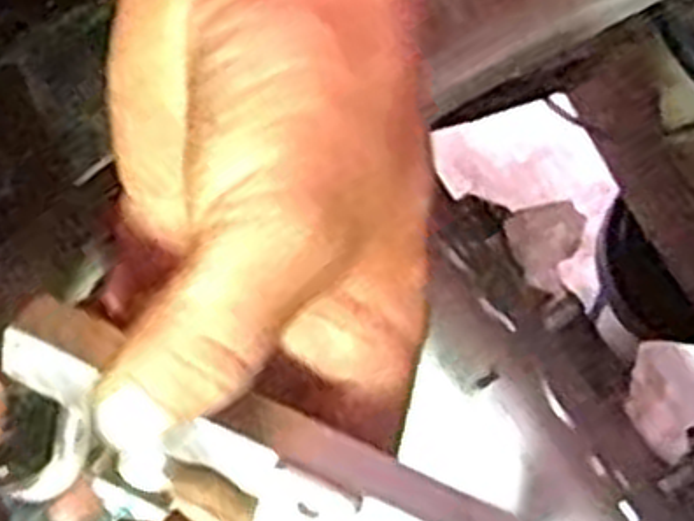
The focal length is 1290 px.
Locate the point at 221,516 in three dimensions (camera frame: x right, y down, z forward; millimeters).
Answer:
(-27, 55, 275)

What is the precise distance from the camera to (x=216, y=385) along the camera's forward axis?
24.8 centimetres

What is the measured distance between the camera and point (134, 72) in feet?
0.96

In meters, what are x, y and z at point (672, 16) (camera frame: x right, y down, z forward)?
(0.163, -0.122, 0.665)

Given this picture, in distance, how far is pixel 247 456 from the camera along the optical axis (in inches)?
10.59

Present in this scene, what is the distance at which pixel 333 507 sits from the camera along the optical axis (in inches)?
10.46

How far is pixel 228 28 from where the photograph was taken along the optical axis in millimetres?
260

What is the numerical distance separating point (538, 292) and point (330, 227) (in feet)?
0.81

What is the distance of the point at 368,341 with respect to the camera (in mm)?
286

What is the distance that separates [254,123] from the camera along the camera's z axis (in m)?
0.25

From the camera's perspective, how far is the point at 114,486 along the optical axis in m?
0.29

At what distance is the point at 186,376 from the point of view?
24.7 centimetres

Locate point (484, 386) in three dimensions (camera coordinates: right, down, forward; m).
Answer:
(0.042, 0.039, 0.405)

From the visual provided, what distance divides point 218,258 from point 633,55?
48.2 cm
